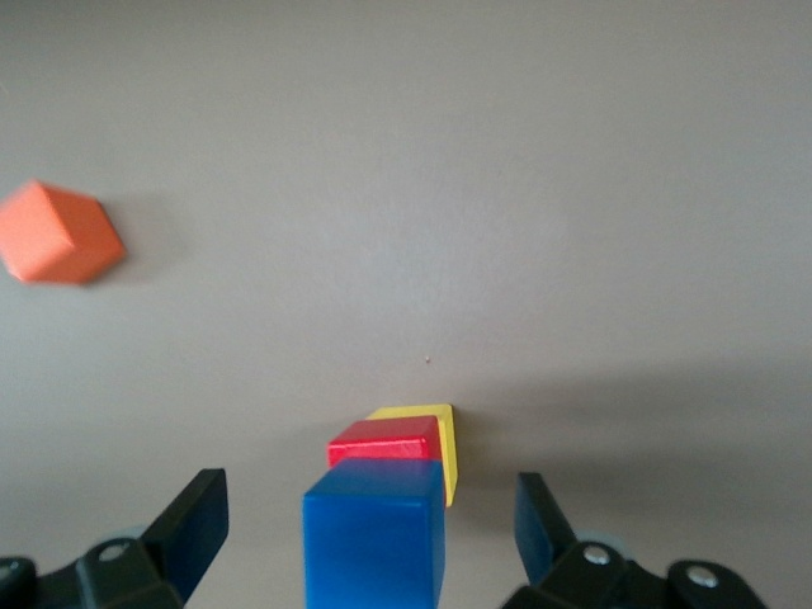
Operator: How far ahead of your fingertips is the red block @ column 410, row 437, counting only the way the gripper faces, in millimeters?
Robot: About 70 millimeters, forward only.
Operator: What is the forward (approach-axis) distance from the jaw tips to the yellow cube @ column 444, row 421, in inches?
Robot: Roughly 4.8 inches ahead of the tips.
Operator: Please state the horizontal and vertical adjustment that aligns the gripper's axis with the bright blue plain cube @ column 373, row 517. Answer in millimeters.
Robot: The gripper should go 2 millimeters to the left and 22 millimeters down.
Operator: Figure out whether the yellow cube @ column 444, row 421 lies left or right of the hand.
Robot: Pretty sure it's right.
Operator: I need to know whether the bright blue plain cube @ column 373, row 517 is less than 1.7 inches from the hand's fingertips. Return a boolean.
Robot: true
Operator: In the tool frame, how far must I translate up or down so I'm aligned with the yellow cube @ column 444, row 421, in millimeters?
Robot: The TCP, moving up or down in the tool frame to center on the yellow cube @ column 444, row 421, needs to go 22 millimeters down.
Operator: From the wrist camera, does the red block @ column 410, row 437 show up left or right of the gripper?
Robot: Easy: right.
